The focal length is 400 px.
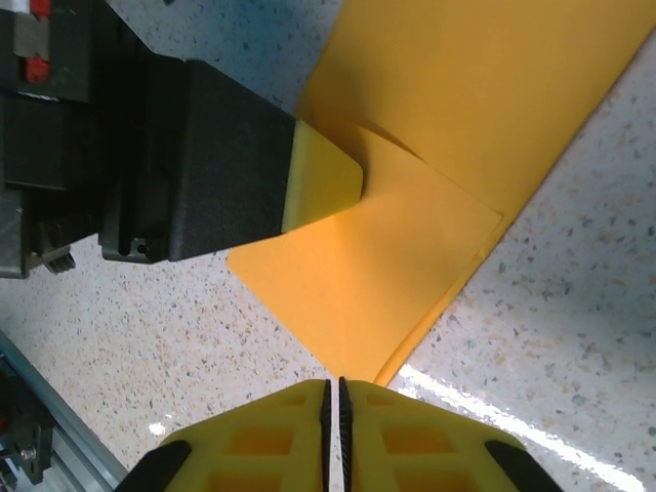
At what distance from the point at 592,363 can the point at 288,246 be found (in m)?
0.119

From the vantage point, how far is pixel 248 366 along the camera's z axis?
199 mm

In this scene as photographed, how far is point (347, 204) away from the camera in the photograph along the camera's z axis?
0.147m

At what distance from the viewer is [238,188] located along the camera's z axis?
121mm

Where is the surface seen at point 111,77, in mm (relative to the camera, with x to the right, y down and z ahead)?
(-54, -43, 99)

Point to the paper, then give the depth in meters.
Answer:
[390, 277], 0.152 meters

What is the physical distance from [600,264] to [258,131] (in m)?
0.106

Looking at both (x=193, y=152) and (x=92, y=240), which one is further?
(x=92, y=240)

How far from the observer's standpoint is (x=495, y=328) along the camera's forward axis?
131mm

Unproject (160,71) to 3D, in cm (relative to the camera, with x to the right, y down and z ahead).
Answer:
(-4.8, -5.1, 11.4)

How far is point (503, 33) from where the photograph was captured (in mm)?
123

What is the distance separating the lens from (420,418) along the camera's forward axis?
0.070 meters

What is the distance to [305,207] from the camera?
0.129 m

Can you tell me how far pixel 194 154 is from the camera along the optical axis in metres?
0.116

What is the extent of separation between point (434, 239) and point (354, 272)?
1.40 inches

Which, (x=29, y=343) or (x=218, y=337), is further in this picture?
(x=29, y=343)

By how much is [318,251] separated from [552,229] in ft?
0.288

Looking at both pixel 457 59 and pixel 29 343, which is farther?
pixel 29 343
